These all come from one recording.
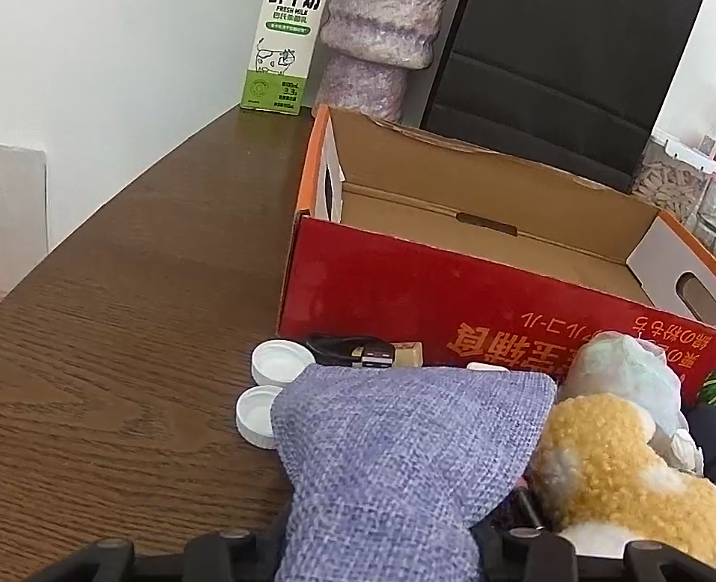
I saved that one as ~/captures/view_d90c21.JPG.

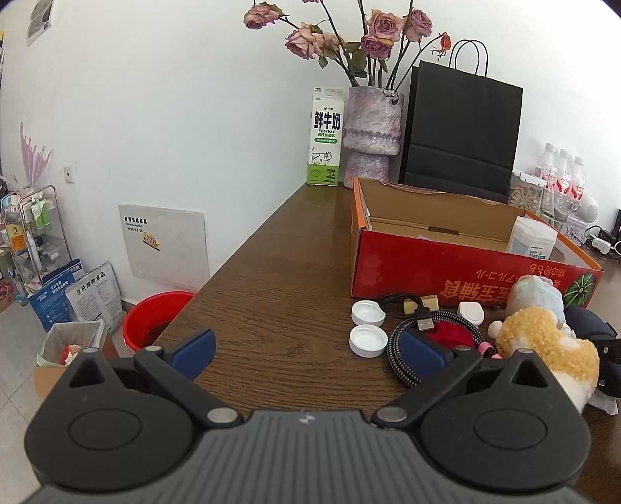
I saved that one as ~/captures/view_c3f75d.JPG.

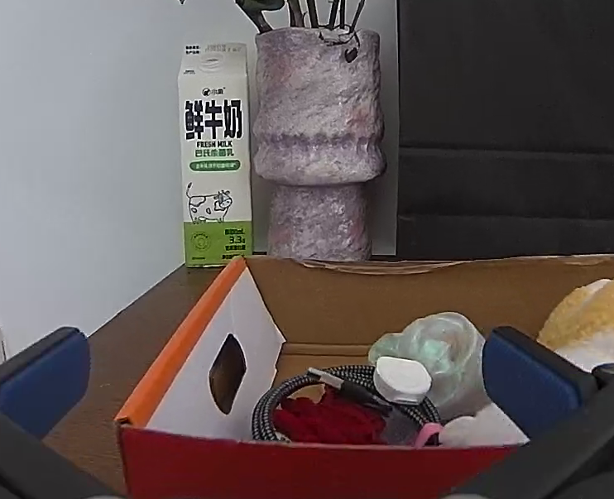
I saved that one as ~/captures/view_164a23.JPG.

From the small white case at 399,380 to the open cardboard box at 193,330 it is 10 centimeters.
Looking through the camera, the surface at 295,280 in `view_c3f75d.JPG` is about 30 centimeters away.
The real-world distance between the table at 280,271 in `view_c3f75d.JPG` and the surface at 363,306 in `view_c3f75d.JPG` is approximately 10 centimeters.
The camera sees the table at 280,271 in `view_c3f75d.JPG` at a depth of 31 centimeters.
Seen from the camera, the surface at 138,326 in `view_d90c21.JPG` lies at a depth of 27 centimeters.
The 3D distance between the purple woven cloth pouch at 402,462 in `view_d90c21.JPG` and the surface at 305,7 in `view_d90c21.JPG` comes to 60 centimeters.
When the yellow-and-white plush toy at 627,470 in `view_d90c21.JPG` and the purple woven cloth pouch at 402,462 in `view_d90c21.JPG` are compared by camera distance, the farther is the yellow-and-white plush toy.
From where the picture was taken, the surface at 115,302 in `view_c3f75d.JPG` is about 115 centimeters away.
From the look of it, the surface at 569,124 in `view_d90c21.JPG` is 60 centimeters from the camera.
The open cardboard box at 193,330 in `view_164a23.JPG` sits 29 centimeters from the camera.
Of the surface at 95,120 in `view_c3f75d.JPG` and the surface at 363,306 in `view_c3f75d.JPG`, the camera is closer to the surface at 363,306 in `view_c3f75d.JPG`.
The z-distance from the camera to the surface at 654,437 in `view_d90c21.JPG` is 22 centimeters.
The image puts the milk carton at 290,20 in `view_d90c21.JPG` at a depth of 59 centimeters.
